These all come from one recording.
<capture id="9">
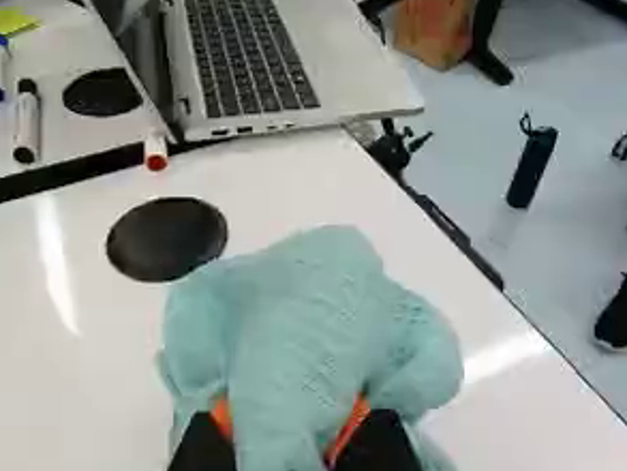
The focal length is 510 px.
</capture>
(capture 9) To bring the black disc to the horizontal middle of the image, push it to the right.
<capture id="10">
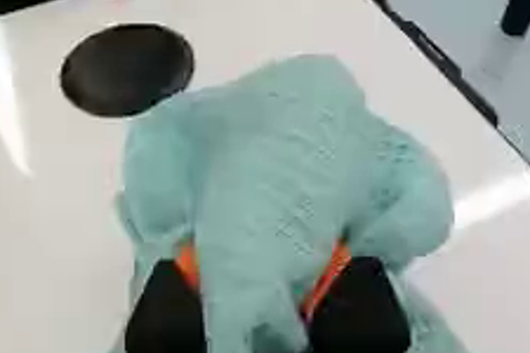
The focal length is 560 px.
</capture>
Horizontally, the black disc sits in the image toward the left.
